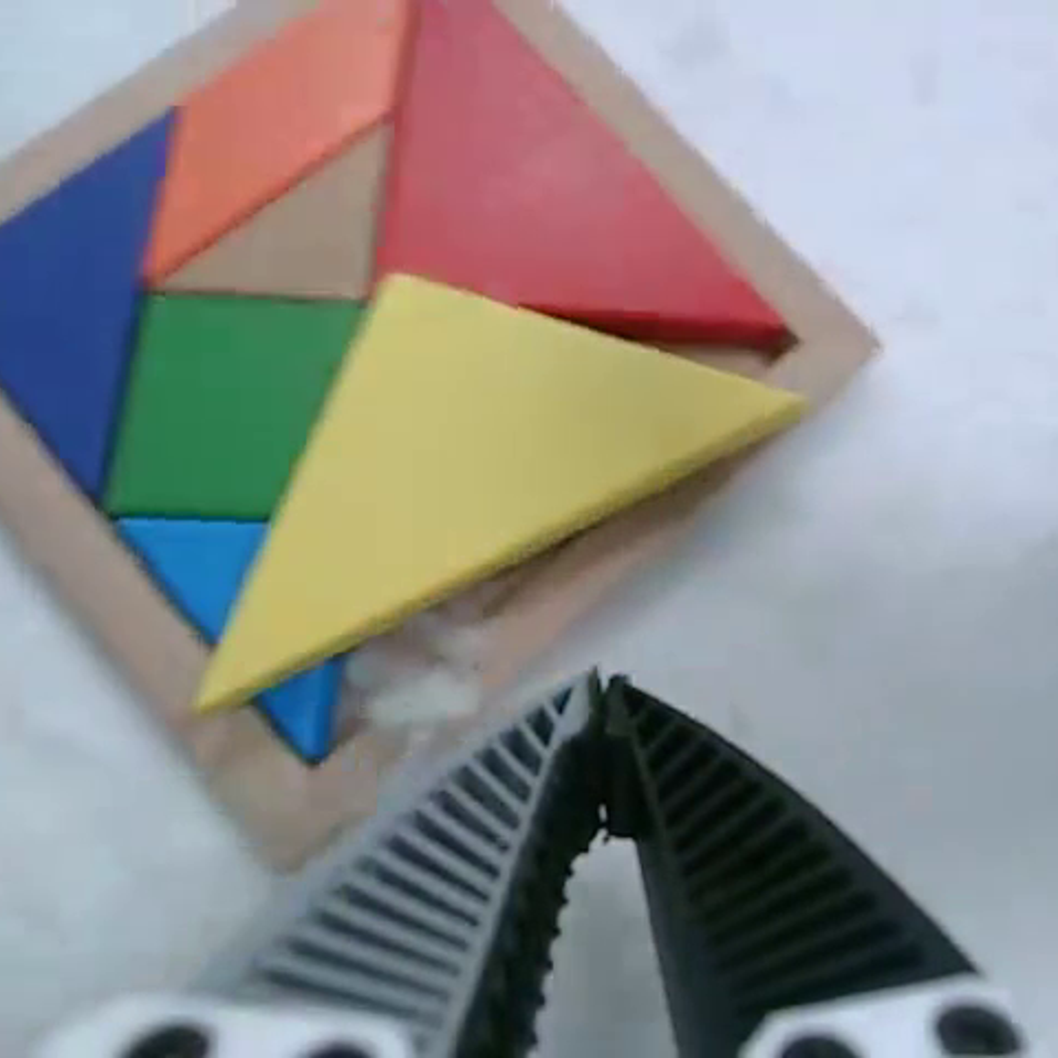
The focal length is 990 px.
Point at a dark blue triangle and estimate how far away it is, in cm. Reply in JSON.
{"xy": [49, 285], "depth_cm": 16.3}
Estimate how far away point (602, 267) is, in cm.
16.7
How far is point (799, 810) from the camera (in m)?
0.101
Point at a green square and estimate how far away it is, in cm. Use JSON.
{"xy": [230, 373], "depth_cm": 16.0}
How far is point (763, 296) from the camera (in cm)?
16.8
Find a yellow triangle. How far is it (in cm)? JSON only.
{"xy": [486, 428], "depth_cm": 15.8}
